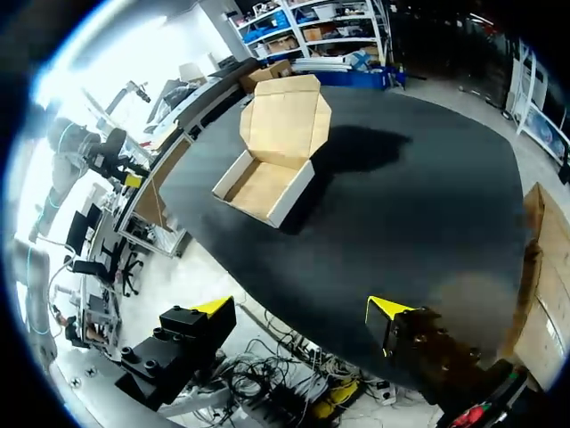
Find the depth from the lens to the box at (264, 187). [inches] I'd estimate 16.3 inches.
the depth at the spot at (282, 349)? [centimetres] Estimated at 84.1 centimetres.
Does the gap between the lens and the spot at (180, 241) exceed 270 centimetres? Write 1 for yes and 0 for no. 0
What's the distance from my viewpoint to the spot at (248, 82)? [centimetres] About 166.5 centimetres.
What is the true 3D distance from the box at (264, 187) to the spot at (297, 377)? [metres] roughly 0.924 metres
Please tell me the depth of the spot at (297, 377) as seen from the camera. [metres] Maybe 0.744 metres.
